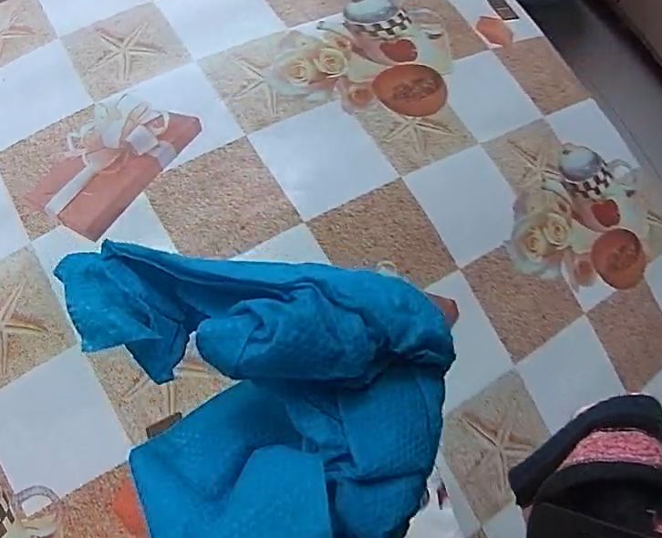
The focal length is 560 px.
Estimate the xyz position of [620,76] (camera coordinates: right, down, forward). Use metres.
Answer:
(0.731, -0.514, 1.231)

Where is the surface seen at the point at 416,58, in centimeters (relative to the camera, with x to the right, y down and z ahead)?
(5.8, -14.3, 35.7)

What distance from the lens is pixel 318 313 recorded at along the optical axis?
0.264ft

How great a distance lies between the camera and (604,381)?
31.1cm

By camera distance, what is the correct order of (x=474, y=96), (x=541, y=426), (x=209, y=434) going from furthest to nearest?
(x=474, y=96) → (x=541, y=426) → (x=209, y=434)

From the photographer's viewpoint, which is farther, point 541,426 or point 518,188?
point 518,188

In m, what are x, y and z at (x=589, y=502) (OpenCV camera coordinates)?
(0.080, 0.067, 0.146)

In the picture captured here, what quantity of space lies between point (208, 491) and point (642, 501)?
14.0 centimetres

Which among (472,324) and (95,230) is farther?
(472,324)

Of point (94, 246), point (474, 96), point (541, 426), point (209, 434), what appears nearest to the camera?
point (209, 434)

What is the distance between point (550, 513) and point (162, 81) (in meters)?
0.29

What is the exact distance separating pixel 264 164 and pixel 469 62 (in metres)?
0.17

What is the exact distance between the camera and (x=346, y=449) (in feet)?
0.26

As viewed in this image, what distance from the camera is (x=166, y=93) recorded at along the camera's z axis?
30.7 cm

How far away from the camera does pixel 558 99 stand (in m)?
0.38

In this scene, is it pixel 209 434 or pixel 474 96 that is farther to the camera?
pixel 474 96

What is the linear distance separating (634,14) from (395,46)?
4.138ft

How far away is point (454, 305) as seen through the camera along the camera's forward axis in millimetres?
302

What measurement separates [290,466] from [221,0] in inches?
13.50

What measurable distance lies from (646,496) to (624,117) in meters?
1.28

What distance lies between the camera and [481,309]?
30.6cm

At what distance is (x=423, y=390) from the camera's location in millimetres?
89

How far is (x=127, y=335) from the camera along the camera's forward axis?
8.2 cm
